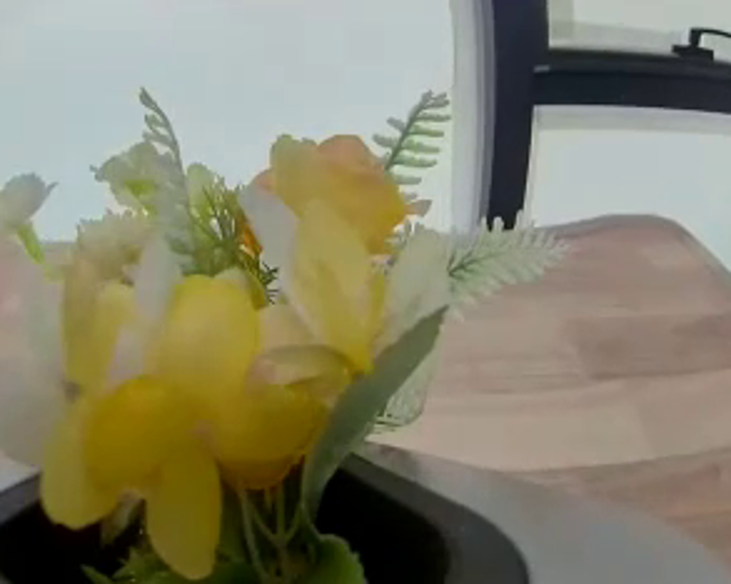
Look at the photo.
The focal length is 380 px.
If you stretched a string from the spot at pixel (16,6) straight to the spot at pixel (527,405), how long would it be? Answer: Just about 1.331 metres.
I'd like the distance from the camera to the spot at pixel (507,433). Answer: I'd say 0.295 metres.
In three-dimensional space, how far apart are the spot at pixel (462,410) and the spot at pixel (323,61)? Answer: That's roughly 0.713 metres.
